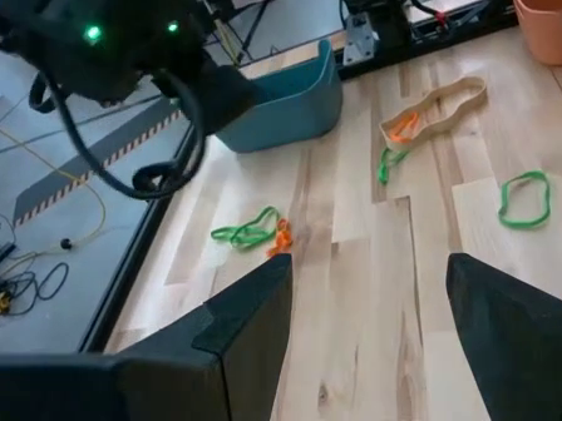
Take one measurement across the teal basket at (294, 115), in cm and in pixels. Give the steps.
Physical size ≈ 18.8 cm
Edge pixels: (226, 144), (338, 78)
Size in pixels = √((338 - 226)² + (144 - 78)²) = 130 px
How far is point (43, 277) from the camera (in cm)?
220.3
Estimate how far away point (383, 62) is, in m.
0.627
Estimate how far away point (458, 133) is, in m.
0.471
